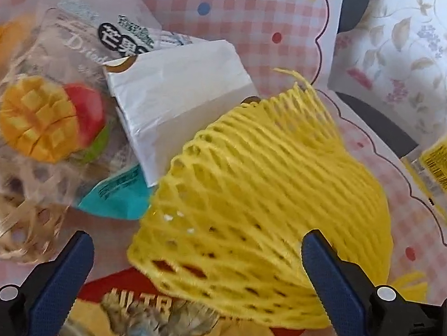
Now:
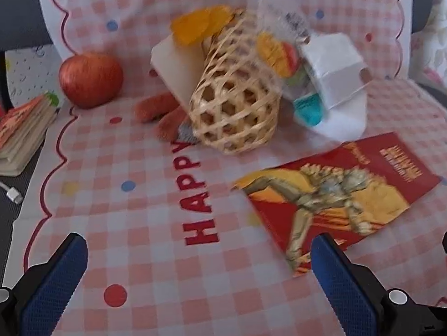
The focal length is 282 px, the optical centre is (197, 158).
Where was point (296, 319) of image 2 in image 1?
out of view
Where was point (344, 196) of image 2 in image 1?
out of view
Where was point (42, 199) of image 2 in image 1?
out of view
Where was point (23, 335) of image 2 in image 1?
on the gripper
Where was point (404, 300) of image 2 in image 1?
on the gripper
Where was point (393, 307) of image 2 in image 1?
on the gripper
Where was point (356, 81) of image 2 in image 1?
hidden
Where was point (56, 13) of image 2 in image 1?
out of view
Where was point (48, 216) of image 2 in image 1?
out of view
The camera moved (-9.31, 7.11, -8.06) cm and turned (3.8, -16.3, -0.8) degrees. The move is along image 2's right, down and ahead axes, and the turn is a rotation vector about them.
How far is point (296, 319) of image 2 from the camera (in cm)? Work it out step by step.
In image 1: out of view, so can't triangulate
Depth ≈ 13.5 cm
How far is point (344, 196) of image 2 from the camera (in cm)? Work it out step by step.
In image 1: out of view, so can't triangulate
Depth ≈ 18.5 cm
